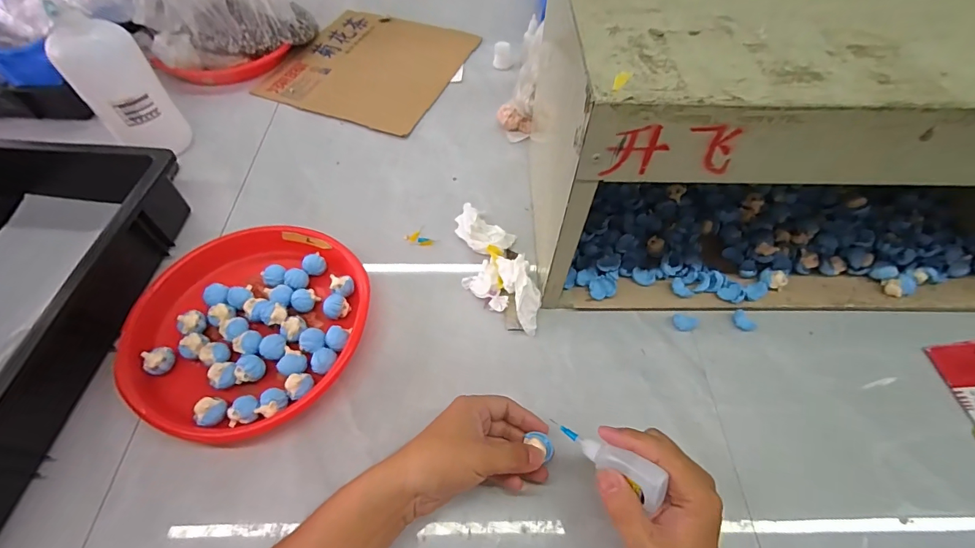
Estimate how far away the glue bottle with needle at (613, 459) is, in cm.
33.3
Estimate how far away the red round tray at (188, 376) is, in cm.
47.9
